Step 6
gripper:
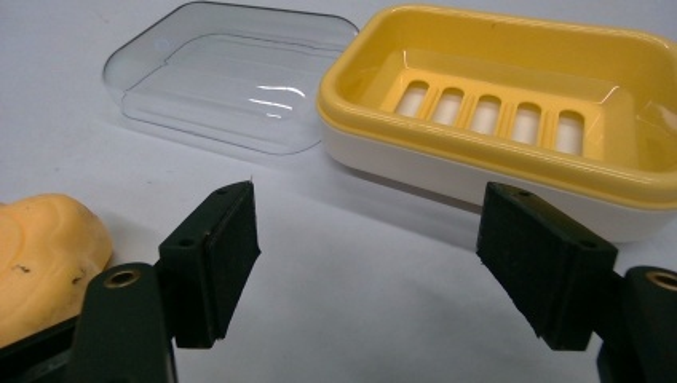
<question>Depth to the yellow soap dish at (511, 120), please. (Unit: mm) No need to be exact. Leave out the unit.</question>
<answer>156</answer>
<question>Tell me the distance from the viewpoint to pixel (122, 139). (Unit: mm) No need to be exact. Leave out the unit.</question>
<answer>181</answer>
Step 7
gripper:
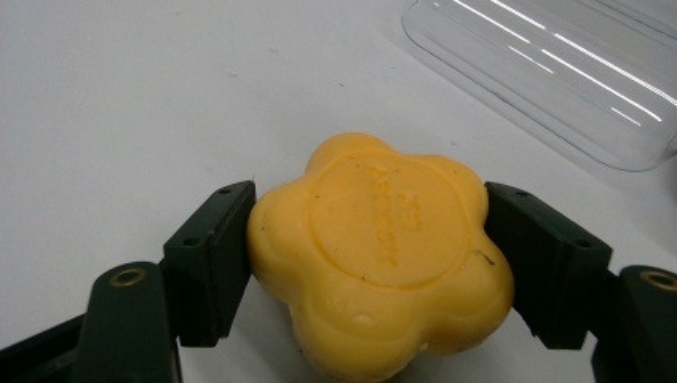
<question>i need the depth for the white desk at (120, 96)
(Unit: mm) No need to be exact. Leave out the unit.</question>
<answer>144</answer>
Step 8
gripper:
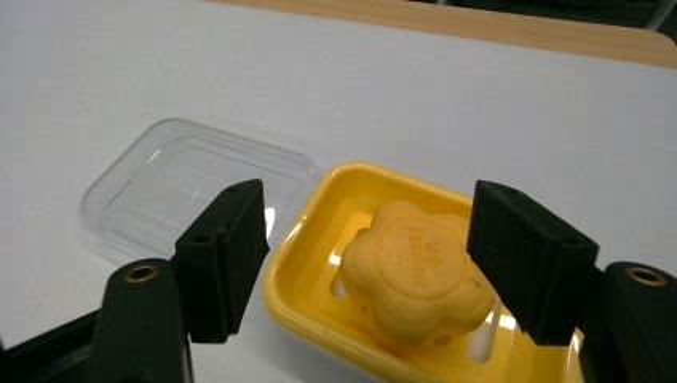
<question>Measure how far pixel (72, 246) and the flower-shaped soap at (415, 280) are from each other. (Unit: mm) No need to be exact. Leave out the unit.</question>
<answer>206</answer>
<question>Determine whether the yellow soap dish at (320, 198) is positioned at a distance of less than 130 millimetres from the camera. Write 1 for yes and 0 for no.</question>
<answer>0</answer>
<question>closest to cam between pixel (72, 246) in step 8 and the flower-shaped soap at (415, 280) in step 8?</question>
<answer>flower-shaped soap at (415, 280) in step 8</answer>
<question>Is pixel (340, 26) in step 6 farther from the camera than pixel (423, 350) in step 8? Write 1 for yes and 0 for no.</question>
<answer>1</answer>
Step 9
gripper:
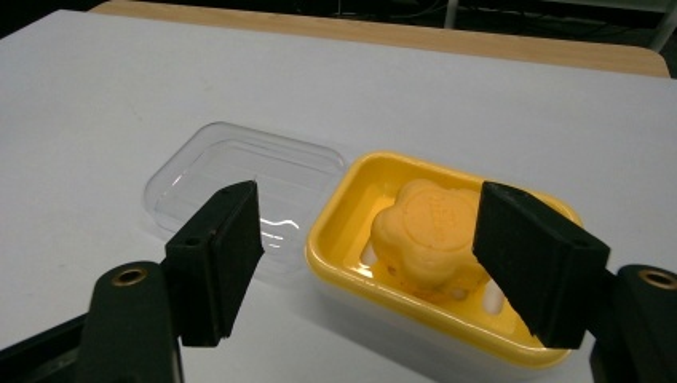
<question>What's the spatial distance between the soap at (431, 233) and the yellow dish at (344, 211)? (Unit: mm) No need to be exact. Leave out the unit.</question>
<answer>58</answer>
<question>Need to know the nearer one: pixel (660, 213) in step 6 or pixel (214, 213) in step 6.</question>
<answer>pixel (214, 213) in step 6</answer>
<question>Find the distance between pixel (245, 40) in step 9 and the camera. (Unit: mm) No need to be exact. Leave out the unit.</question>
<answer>408</answer>
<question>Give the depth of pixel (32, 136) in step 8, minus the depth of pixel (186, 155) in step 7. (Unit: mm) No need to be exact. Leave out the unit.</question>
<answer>138</answer>
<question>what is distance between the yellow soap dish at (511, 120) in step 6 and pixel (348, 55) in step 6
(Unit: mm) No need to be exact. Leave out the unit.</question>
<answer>79</answer>
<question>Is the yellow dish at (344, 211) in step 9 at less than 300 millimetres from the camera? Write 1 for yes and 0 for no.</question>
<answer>1</answer>
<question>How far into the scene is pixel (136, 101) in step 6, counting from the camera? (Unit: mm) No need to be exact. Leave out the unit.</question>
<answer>202</answer>
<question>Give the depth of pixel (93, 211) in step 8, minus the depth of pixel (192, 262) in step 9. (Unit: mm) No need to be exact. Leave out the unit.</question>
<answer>160</answer>
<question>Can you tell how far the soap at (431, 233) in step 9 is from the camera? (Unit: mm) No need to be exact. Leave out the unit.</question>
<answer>166</answer>
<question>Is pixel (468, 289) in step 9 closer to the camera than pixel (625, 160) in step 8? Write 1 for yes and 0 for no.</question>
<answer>1</answer>
